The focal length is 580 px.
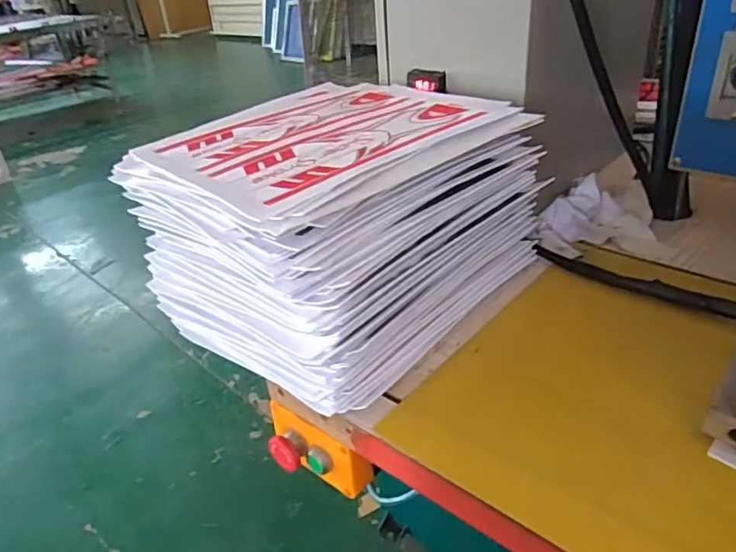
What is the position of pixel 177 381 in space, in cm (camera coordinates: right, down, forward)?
(-60.2, 33.3, 180.3)

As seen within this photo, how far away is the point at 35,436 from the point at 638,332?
1.619m

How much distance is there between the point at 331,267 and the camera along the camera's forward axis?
0.443m

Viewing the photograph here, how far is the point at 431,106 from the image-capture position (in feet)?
2.036

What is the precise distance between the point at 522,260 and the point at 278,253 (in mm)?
328

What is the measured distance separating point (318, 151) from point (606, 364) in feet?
1.084

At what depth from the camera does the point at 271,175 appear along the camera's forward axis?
1.590ft

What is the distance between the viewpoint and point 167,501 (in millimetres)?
1409

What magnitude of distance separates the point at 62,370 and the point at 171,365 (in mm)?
362

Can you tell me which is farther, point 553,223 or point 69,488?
point 69,488

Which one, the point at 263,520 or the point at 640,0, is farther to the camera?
the point at 263,520

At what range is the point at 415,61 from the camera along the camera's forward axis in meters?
0.722

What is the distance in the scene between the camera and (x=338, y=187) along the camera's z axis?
17.88 inches

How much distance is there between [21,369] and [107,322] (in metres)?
0.347

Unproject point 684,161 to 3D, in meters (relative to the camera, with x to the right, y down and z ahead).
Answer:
(0.351, -0.128, 0.656)

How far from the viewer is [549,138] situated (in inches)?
31.40

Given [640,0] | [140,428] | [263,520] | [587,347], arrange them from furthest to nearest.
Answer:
[140,428] > [263,520] > [640,0] > [587,347]

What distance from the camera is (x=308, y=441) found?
0.572 meters

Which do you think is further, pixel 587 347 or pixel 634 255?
pixel 634 255

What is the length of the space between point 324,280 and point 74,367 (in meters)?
1.753

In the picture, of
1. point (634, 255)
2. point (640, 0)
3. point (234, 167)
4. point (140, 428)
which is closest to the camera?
point (234, 167)

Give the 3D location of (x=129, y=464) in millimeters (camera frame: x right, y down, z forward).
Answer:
(-630, 498, 1505)

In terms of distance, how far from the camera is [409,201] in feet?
1.643
